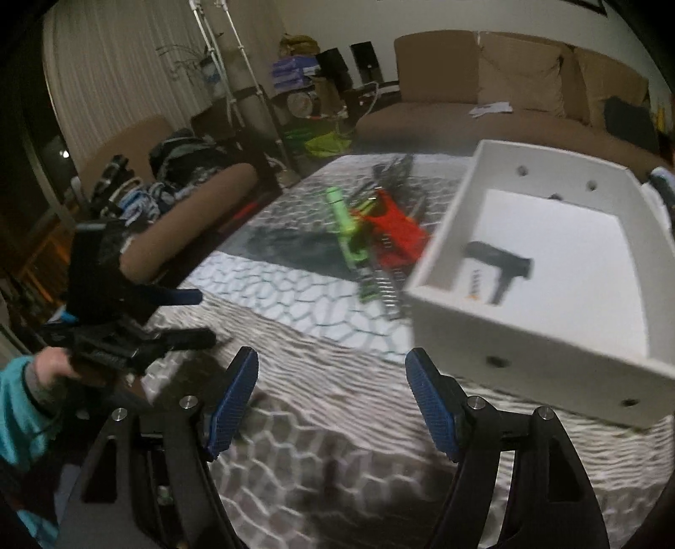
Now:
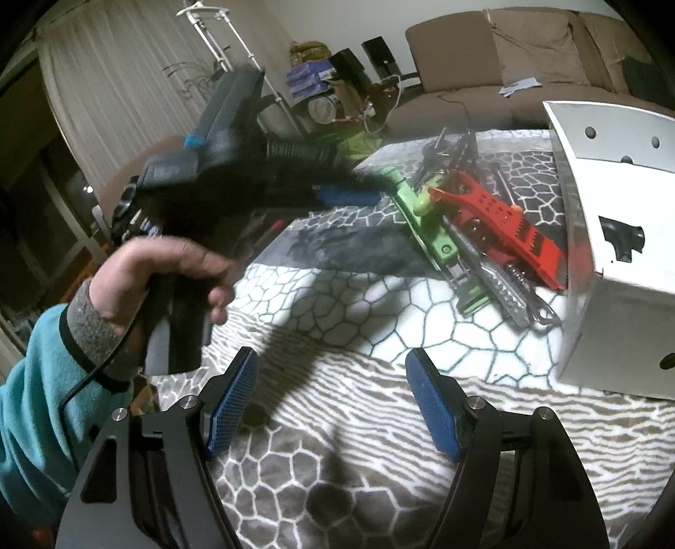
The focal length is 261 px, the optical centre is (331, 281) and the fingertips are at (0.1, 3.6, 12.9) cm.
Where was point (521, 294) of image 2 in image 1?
[399, 296]
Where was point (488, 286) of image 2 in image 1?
[378, 287]
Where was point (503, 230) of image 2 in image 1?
[404, 246]
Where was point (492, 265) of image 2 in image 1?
[385, 273]
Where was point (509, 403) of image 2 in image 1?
[375, 368]
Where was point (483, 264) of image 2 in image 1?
[379, 271]
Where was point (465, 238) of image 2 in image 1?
[374, 249]
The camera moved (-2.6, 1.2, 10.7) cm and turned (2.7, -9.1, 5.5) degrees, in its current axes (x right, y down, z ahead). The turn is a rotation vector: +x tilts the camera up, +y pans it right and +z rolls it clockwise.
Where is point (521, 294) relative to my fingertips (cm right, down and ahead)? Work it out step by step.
In image 1: (399, 296)
Lens distortion: too large to triangulate
Estimated depth ≈ 16.9 cm
Right of the camera ≈ 15.3 cm
Down from the camera ≈ 1.1 cm
From the fingertips = (right, down, depth) - fingertips = (15.3, 1.1, 16.9) - (0.1, 3.6, 12.9) = (15.2, -2.5, 4.0) cm
Between the fingers? no
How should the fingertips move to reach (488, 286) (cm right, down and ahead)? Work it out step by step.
In image 1: (378, 287)
Lens distortion: too large to triangulate
Estimated depth ≈ 18.9 cm
Right of the camera ≈ 13.1 cm
Down from the camera ≈ 0.4 cm
From the fingertips = (right, down, depth) - fingertips = (13.1, 0.4, 18.9) - (0.1, 3.6, 12.9) = (13.0, -3.2, 6.0) cm
Between the fingers? no
